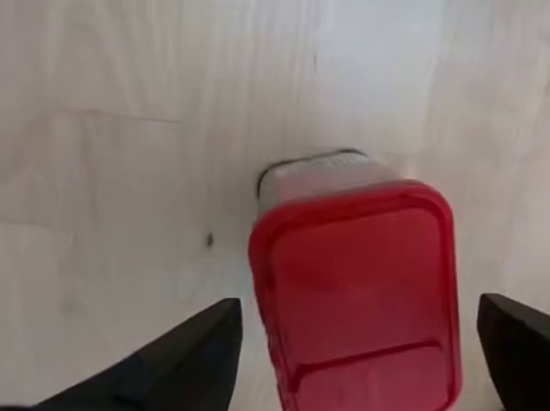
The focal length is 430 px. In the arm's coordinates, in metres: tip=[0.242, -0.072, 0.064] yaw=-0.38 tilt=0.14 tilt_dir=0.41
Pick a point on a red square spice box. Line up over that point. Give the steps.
Red square spice box: pixel (356, 309)
Where the gripper would land: (357, 314)
Error right in the picture ≈ -0.002 m
Error up in the picture ≈ 0.006 m
Picture right, in the arm's axes = (cos(yaw), sin(yaw)) = (cos(-0.38), sin(-0.38)) = (0.929, -0.371)
Picture up, in the arm's axes = (-sin(yaw), cos(yaw)) = (0.371, 0.929)
Move = error right × picture right + error up × picture up = -0.002 × (0.929, -0.371) + 0.006 × (0.371, 0.929) = (0.000, 0.006) m
Goal = tip + move = (0.242, -0.072) + (0.000, 0.006) = (0.242, -0.066) m
Distance to move = √(0.000² + 0.006²) = 0.006 m
Lined up to begin with (within 0.02 m)? 0.006 < 0.02, so yes
